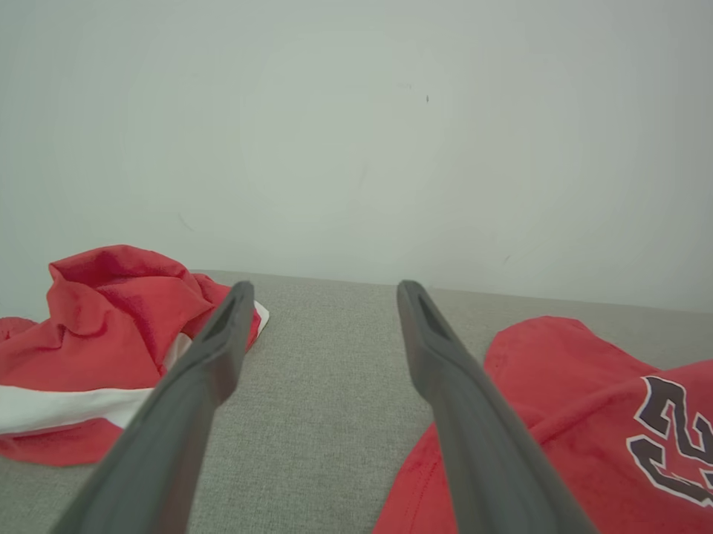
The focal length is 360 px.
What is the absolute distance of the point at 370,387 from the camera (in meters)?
0.29

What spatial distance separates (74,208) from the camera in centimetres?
61.8

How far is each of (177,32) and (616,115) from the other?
0.69 m

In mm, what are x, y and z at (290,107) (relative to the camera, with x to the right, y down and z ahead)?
(-105, -254, 575)

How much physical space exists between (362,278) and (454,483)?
1.994 ft

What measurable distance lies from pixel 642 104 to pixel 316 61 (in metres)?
0.51

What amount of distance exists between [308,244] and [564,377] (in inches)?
17.89

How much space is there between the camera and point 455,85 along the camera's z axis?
22.48 inches

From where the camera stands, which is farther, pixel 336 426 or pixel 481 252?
pixel 481 252

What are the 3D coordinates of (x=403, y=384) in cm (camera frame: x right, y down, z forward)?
(3.9, 9.9, 30.1)

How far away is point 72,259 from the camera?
0.750 feet

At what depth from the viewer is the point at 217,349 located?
0.258ft

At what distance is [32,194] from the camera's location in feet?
1.99

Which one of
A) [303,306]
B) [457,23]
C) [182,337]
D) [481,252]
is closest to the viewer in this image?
[182,337]

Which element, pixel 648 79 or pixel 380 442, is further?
pixel 648 79

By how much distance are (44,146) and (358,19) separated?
0.57m

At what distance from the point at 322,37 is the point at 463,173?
0.996 ft

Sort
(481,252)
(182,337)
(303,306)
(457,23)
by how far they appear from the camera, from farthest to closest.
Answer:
(481,252)
(457,23)
(303,306)
(182,337)

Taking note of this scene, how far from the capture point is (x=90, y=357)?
20.4cm

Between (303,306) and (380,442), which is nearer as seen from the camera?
(380,442)

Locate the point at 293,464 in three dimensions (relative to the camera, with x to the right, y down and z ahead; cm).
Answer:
(-4.1, 13.0, 22.6)

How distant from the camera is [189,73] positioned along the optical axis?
0.55 m

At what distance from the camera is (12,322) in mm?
230
